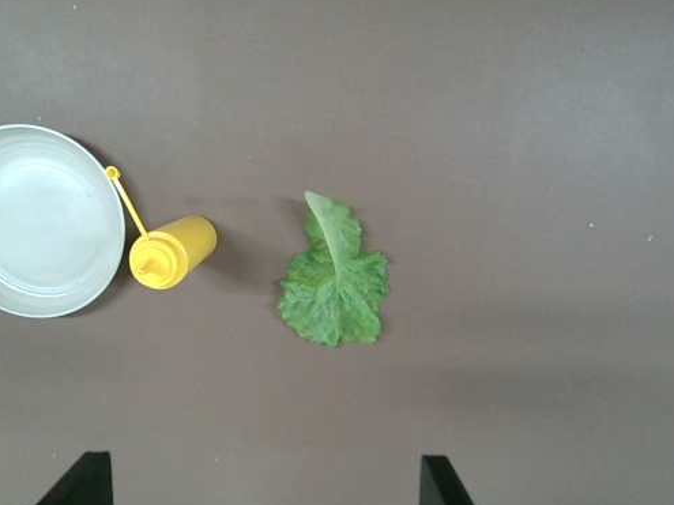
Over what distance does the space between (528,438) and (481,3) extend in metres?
0.465

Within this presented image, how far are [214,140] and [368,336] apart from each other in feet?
0.856

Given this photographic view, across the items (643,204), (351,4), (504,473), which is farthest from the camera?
(504,473)

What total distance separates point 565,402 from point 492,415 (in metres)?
0.083

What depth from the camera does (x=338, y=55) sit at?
0.529 meters

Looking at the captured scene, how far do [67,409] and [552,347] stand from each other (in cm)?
54.8

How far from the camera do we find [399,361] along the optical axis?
0.581m

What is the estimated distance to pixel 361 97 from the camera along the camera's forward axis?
536 mm

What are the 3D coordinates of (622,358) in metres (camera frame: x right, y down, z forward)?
(0.313, 0.117, 0.588)

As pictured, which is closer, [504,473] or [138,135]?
[138,135]

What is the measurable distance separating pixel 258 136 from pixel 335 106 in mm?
84

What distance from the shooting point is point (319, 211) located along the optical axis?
0.512 m

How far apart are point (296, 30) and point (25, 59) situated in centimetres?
27.5

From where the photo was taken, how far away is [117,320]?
562 millimetres

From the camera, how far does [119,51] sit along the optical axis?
52.0 cm

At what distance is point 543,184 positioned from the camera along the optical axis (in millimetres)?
556

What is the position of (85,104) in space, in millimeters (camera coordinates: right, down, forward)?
(-257, -151, 527)

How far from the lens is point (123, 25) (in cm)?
51.7

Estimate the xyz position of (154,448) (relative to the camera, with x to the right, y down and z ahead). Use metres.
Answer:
(-0.211, 0.227, 0.587)

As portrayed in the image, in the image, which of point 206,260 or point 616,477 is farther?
point 616,477

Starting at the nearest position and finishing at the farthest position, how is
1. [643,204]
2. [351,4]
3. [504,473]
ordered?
[351,4] < [643,204] < [504,473]

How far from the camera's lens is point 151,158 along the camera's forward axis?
1.763 feet

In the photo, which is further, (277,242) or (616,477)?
(616,477)
